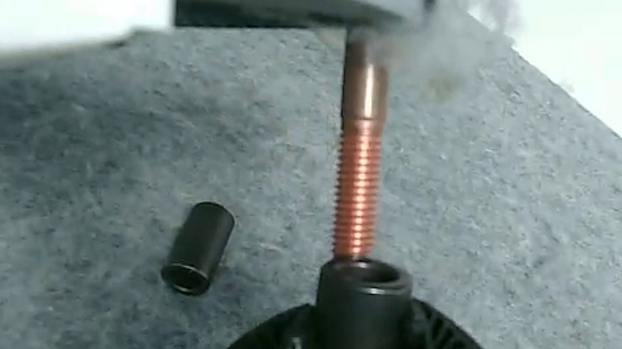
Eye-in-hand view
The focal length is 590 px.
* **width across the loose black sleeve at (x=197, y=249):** 0.018 m
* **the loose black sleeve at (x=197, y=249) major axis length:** 0.037 m
